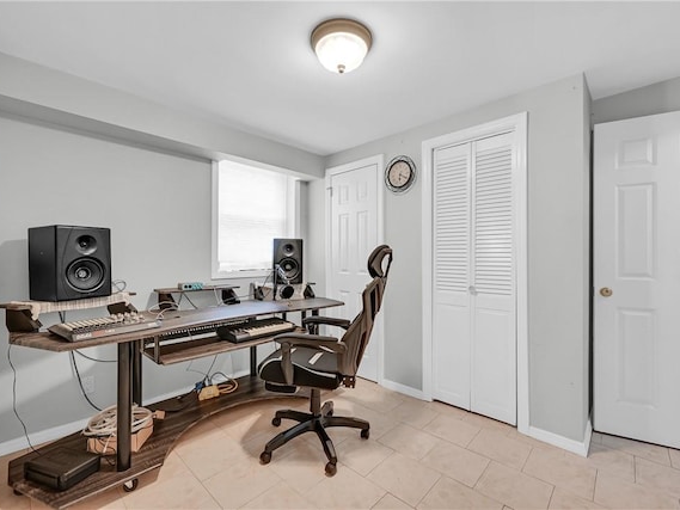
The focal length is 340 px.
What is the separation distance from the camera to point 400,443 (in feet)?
7.05

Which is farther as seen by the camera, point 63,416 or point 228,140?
point 228,140

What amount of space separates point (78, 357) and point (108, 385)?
0.29 metres

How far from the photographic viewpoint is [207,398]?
2.59 meters

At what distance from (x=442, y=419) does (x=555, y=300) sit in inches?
45.4

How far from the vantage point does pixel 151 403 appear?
265cm

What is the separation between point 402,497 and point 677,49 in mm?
2750

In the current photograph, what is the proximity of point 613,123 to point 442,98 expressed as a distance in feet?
3.64

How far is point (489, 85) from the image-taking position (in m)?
2.16

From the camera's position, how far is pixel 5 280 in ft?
6.71

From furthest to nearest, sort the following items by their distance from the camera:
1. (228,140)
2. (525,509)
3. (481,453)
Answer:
(228,140), (481,453), (525,509)

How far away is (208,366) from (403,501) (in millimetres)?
2027

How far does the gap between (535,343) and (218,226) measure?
106 inches

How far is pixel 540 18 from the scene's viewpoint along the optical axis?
1557mm

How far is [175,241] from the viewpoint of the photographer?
9.13 ft

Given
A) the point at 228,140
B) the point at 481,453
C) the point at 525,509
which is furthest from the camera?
the point at 228,140

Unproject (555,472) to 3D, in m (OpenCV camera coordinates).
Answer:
(1.19, 1.20, 1.84)

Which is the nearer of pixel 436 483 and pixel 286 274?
pixel 436 483

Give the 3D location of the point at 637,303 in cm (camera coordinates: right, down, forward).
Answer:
(191, 31, 213)

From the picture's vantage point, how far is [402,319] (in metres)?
2.96

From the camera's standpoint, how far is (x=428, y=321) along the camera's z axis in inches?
109

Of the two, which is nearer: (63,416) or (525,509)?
(525,509)

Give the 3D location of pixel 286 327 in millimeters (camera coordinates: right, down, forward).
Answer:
(-408, 555, 2575)
